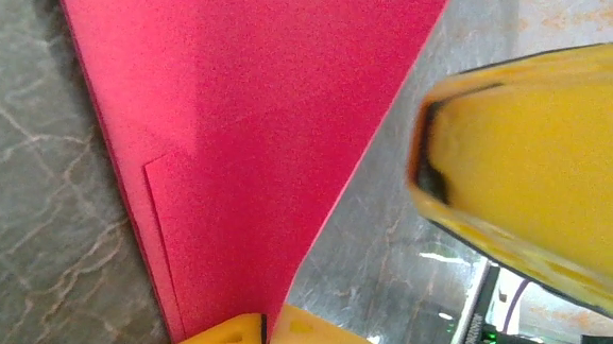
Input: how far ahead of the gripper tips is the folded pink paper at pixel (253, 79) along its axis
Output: Approximately 0.016 m
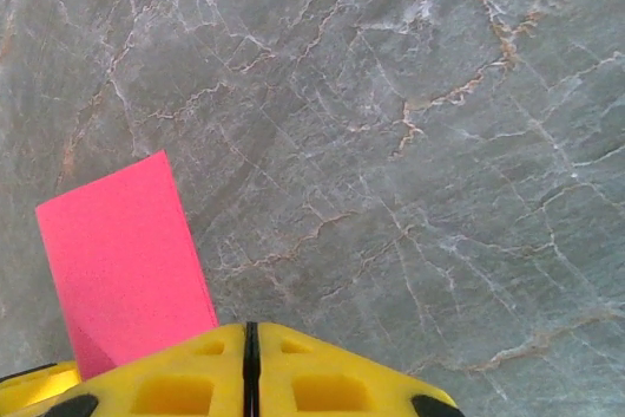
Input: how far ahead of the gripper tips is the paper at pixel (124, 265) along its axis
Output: Approximately 0.114 m
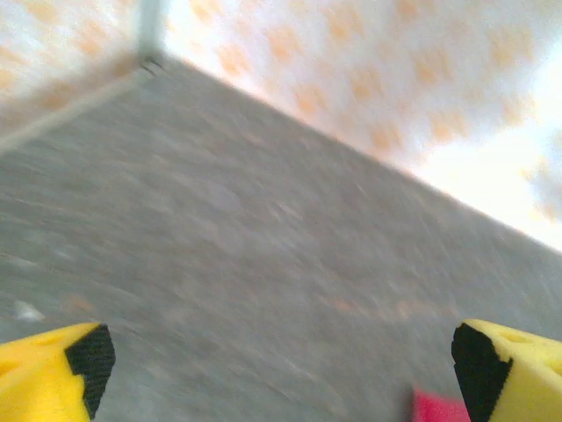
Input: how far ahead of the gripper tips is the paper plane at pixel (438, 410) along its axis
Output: Approximately 0.125 m
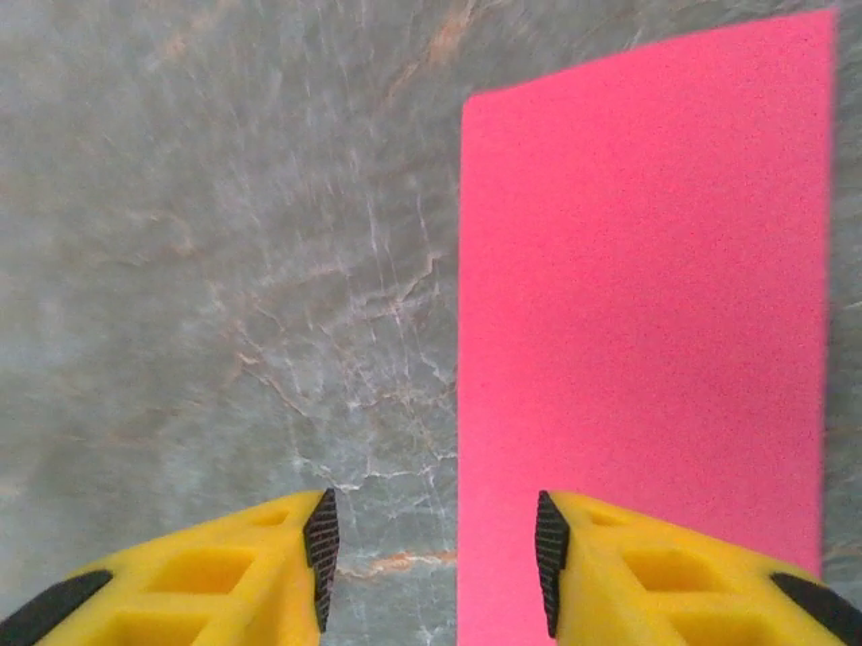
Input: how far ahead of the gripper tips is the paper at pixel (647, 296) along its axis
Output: Approximately 0.058 m
